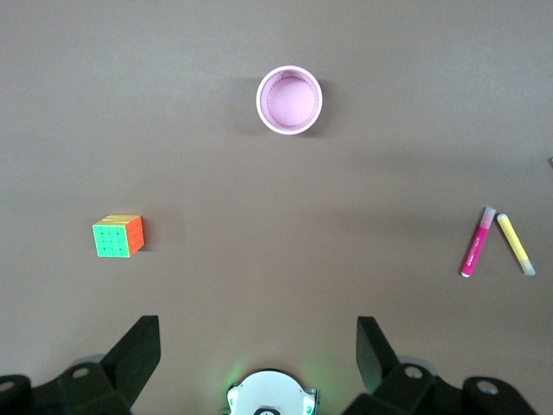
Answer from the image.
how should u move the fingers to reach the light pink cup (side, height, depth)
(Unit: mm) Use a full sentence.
The gripper-frame move from the fingertips to the light pink cup is 26 millimetres right, 208 millimetres up and 394 millimetres forward.

